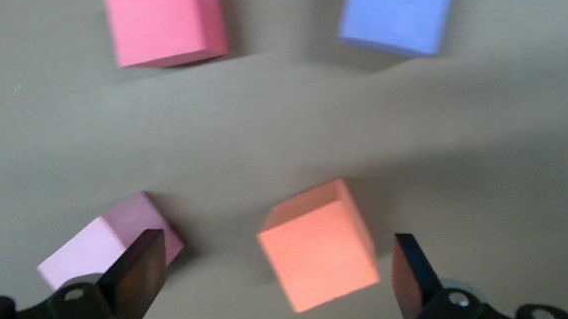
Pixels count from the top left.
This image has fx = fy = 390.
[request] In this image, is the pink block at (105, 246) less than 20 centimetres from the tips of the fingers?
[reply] yep
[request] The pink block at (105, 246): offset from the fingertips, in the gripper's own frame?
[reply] left: 12.7 centimetres / down: 4.3 centimetres / forward: 9.7 centimetres
